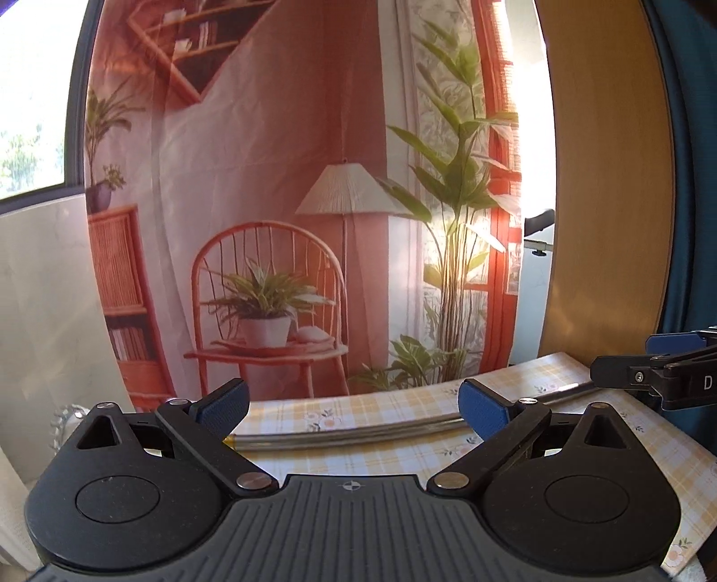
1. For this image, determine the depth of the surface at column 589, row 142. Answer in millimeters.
564 millimeters.
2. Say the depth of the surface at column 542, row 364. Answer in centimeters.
67.7 centimeters.
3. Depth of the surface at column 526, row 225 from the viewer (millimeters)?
959 millimeters.
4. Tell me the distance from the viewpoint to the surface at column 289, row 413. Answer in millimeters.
577 millimeters.
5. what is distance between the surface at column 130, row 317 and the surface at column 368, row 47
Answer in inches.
38.5 inches.
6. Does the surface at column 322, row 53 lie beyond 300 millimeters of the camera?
Yes.
